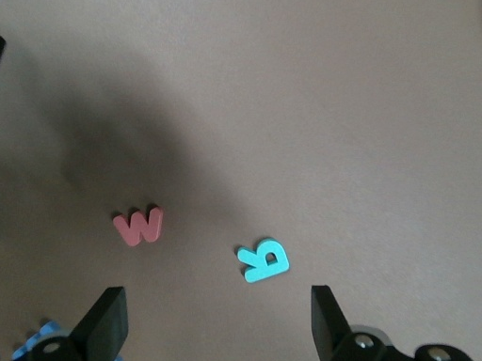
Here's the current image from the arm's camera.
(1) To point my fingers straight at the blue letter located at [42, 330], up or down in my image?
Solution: down
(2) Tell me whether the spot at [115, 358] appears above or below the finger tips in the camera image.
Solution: Below
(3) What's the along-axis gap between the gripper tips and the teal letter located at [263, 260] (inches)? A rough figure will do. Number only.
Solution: 4
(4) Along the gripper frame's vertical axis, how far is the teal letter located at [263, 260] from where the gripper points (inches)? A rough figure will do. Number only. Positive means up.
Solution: -1
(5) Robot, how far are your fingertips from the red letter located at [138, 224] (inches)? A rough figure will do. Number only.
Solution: 5
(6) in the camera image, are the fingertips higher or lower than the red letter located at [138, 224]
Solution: Lower
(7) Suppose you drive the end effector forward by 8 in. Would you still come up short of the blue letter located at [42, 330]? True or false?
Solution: False
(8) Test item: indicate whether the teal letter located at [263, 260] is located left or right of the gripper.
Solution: right
